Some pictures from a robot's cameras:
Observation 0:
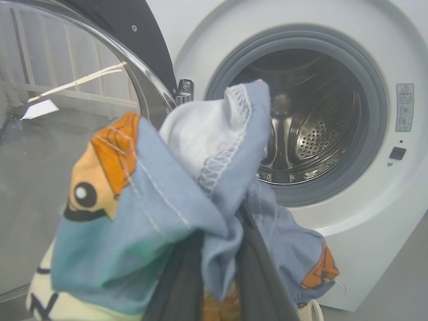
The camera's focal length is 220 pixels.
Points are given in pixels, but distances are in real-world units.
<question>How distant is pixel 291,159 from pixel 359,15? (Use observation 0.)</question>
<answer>257 mm.</answer>
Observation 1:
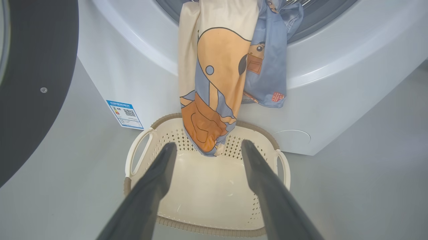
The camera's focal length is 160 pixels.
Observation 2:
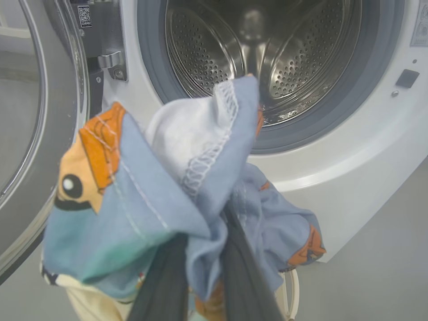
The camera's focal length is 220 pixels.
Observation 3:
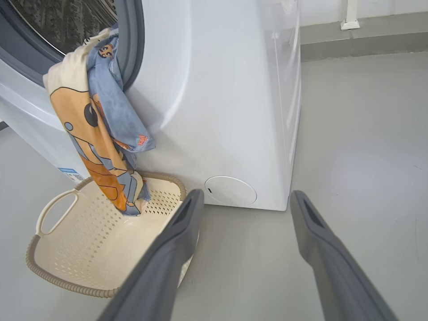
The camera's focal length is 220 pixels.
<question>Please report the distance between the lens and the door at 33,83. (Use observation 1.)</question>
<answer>173 mm.</answer>
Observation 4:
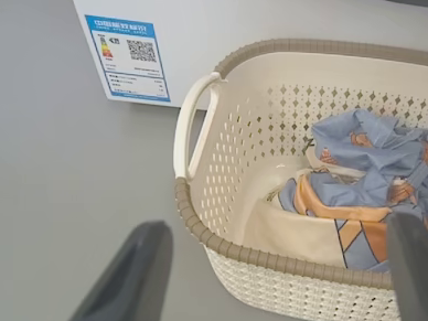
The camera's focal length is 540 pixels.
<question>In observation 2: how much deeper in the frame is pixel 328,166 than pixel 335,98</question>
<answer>51 mm.</answer>
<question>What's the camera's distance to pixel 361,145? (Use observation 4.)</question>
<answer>455 mm.</answer>
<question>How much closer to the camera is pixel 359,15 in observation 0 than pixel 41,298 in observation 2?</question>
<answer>120 mm.</answer>
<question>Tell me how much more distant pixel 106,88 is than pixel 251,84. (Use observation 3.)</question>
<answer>79 mm.</answer>
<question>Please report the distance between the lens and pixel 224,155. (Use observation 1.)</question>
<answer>457 mm.</answer>
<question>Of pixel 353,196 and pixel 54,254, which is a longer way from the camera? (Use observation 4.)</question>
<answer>Pixel 54,254.</answer>
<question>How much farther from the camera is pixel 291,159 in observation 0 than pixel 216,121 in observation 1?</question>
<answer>123 mm.</answer>
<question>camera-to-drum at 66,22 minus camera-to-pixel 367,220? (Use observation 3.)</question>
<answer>108 mm.</answer>
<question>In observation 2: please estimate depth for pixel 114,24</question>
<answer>258 mm.</answer>
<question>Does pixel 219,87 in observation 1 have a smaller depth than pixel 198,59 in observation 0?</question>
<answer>Yes.</answer>
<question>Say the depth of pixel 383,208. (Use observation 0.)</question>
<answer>387 mm.</answer>
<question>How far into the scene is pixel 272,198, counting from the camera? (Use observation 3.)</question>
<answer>391 mm.</answer>
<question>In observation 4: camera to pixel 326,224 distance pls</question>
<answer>427 mm.</answer>
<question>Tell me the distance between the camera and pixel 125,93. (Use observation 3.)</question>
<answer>336 mm.</answer>
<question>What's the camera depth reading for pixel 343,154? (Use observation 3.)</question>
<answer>485 mm.</answer>
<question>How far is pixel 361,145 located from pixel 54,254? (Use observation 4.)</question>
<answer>288 mm.</answer>
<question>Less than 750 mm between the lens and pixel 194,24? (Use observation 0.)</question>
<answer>Yes.</answer>
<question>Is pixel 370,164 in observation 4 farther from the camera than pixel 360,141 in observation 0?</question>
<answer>Yes.</answer>
